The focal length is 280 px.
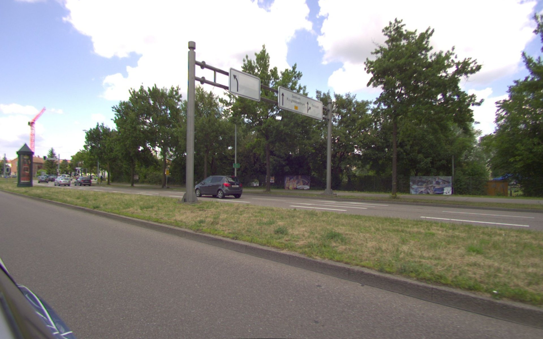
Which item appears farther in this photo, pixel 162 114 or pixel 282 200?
pixel 162 114

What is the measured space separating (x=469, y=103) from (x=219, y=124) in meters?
21.7

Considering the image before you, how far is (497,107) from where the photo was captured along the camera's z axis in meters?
25.7

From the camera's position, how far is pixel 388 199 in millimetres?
18116

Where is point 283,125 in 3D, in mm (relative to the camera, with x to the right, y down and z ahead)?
(1248, -3248, 21671)

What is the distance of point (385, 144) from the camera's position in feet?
89.3

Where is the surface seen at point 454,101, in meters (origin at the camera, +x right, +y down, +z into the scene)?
(10.01, -3.48, 15.05)

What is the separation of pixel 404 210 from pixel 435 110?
6458mm

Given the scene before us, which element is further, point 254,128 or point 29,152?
point 29,152

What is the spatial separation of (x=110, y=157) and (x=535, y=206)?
5366cm

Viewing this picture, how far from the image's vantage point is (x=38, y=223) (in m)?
8.96

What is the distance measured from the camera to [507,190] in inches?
1004

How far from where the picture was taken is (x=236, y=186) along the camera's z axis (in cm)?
1847

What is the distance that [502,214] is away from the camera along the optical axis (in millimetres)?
11471

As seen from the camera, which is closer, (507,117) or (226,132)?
(507,117)

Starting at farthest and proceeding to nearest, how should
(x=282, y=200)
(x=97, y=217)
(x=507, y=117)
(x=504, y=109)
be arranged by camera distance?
(x=504, y=109) → (x=507, y=117) → (x=282, y=200) → (x=97, y=217)

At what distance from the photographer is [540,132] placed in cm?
2233

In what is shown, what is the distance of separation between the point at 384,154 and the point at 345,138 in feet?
14.0

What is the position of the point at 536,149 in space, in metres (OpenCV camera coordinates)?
(18.86, -1.33, 19.77)

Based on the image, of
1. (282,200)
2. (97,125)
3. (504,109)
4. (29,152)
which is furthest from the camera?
(97,125)

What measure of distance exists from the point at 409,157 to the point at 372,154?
3251 mm

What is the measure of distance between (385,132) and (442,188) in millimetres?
7065

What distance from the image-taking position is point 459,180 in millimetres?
24826
